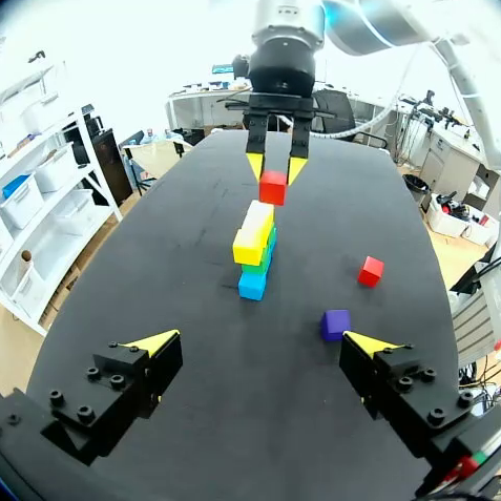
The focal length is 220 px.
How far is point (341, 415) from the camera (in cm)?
19.5
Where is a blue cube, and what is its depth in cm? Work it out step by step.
Location: (253, 283)
Opposite edges: (238, 285), (264, 287)
Apparent size = sqrt((264 - 238)^2 + (287 - 285)^2) = 26 px
Physical size: about 3.4 cm
Depth = focal length * physical size / apparent size = 220 * 3.4 / 26 = 28.8 cm
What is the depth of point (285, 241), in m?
0.378
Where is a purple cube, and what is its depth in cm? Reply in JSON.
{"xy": [335, 322], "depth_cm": 24.7}
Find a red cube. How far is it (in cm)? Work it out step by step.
Location: (274, 181)
Opposite edges: (260, 186), (286, 189)
Apparent size = sqrt((286 - 260)^2 + (189 - 186)^2) = 26 px
Physical size: about 3.0 cm
Depth = focal length * physical size / apparent size = 220 * 3.0 / 26 = 25.4 cm
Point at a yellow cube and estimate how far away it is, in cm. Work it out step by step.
Location: (246, 246)
Opposite edges: (247, 230), (247, 264)
Apparent size = 264 - 230 = 34 px
Physical size: about 4.0 cm
Depth = focal length * physical size / apparent size = 220 * 4.0 / 34 = 25.9 cm
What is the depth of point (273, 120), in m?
1.770
